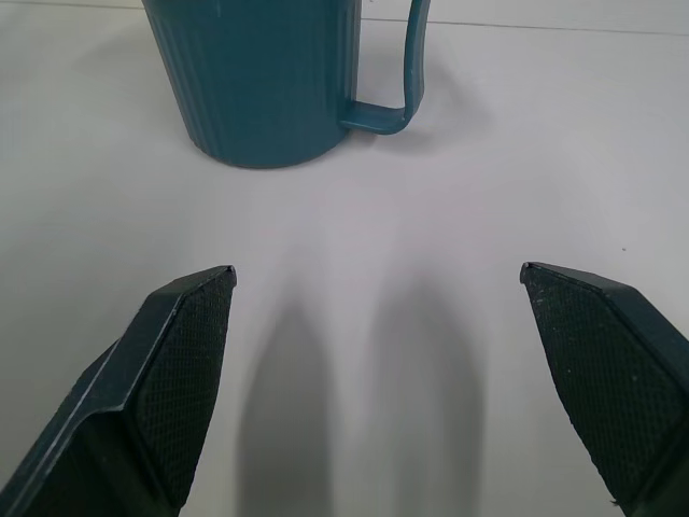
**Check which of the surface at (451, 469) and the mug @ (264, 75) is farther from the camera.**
The mug @ (264, 75) lies farther out.

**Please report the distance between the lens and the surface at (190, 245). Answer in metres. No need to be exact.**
Somewhere near 0.15 m.

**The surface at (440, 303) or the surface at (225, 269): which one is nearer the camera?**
The surface at (225, 269) is closer.

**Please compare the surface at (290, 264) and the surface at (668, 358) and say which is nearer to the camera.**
The surface at (668, 358) is in front.

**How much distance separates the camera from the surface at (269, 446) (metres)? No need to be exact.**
Maybe 0.11 m.

